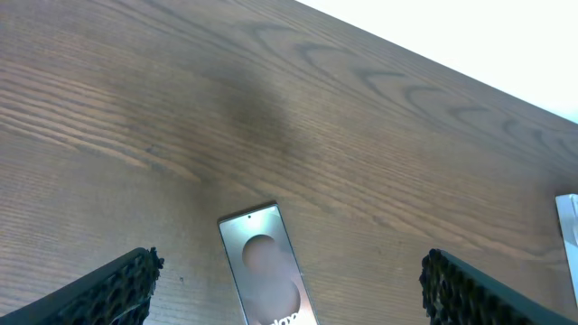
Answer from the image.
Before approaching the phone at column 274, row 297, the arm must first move 1.9 centimeters left and 21.6 centimeters down.
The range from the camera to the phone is 33.7 centimeters.
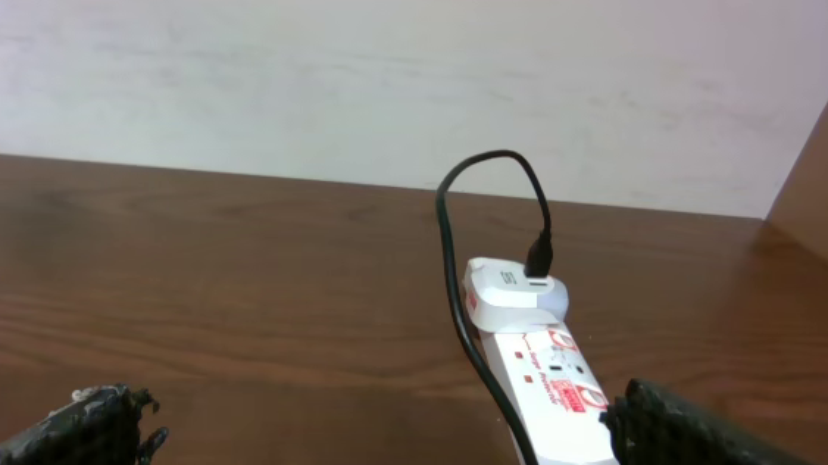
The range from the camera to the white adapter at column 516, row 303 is 34.0 centimeters.
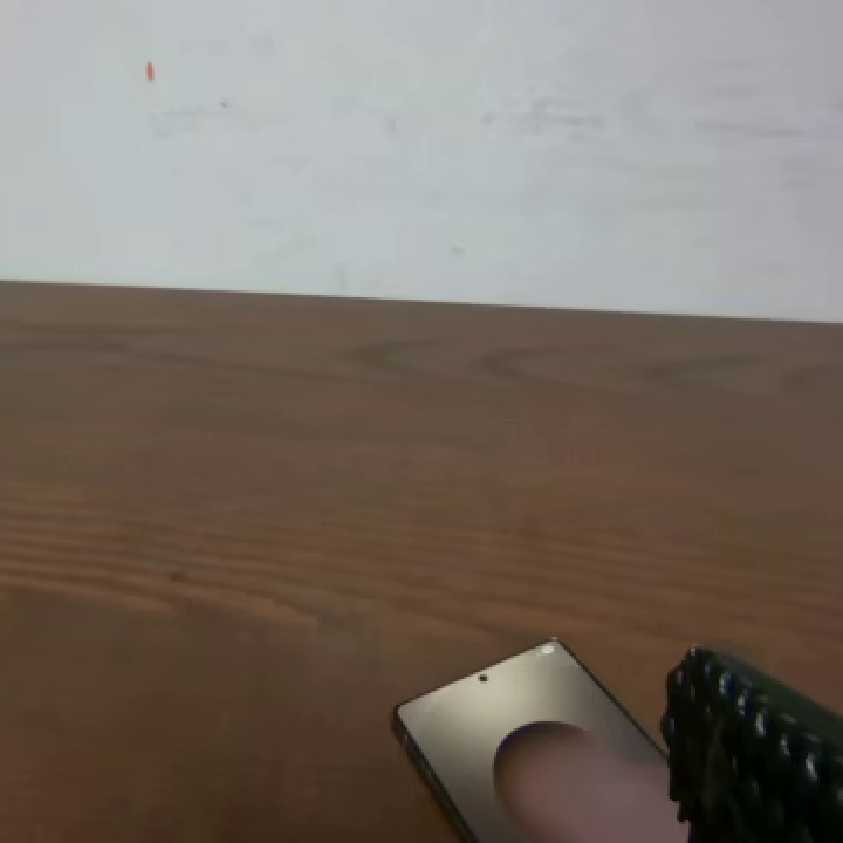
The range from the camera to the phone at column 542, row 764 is 25.5 centimeters.
